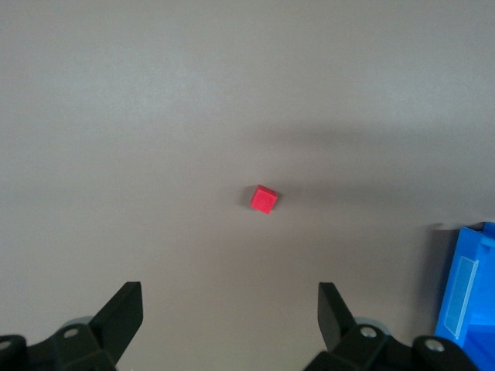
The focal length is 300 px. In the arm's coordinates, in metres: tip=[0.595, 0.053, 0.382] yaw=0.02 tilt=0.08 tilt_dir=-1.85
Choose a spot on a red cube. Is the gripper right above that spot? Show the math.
Red cube: at (263, 199)
Going straight down, the gripper lands at: (249, 187)
Error right in the picture ≈ 0.025 m
Error up in the picture ≈ -0.016 m
Picture right, in the arm's axes = (cos(yaw), sin(yaw)) = (cos(0.02), sin(0.02)) = (1.000, 0.020)
Picture up, in the arm's axes = (-sin(yaw), cos(yaw)) = (-0.020, 1.000)
Move = error right · picture right + error up · picture up = 0.025 · (1.000, 0.020) + (-0.016) · (-0.020, 1.000) = (0.025, -0.015) m
Goal = tip + move = (0.595, 0.053) + (0.025, -0.015) = (0.620, 0.038) m
Distance to move = √(0.025² + (-0.015)²) = 0.029 m
Lined up (within 0.02 m)? 0.029 ≥ 0.02, so no
